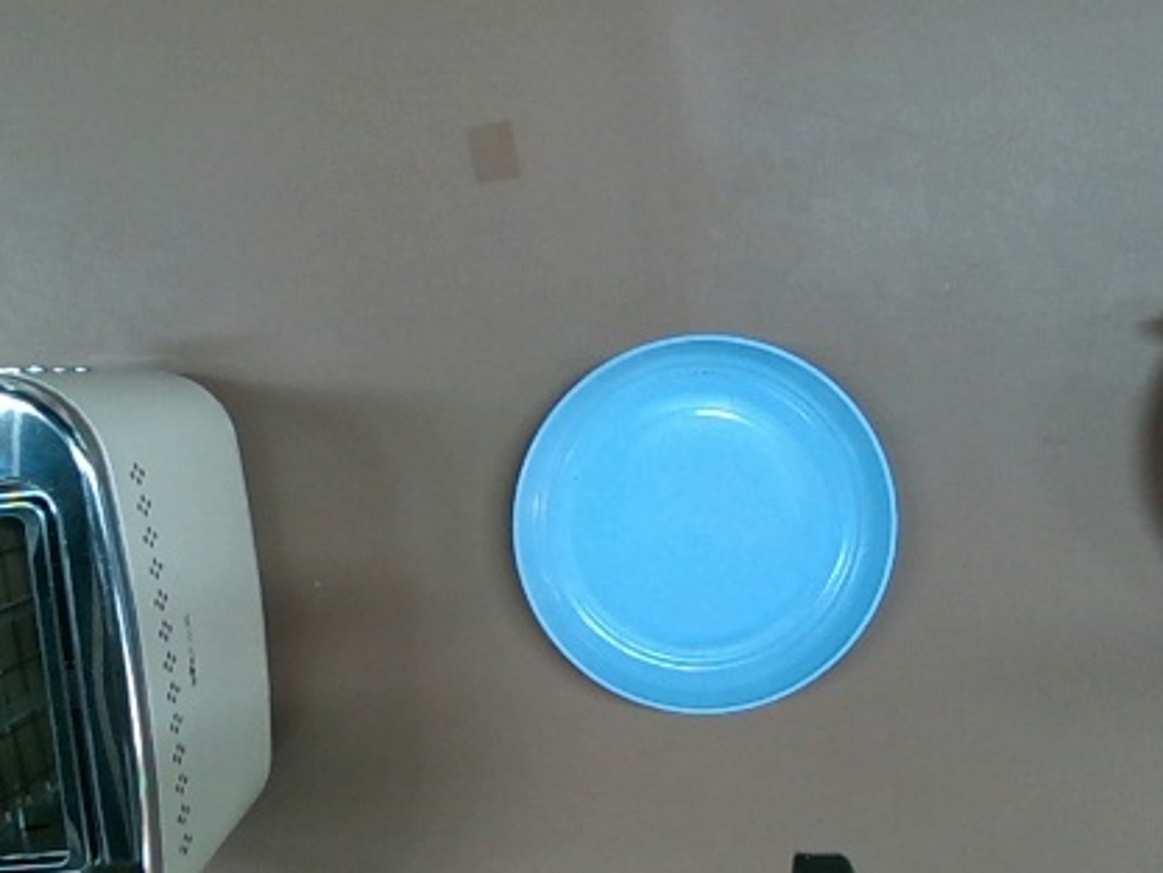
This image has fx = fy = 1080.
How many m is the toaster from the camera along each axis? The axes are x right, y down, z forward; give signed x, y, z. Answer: (-0.220, 0.062, 0.434)
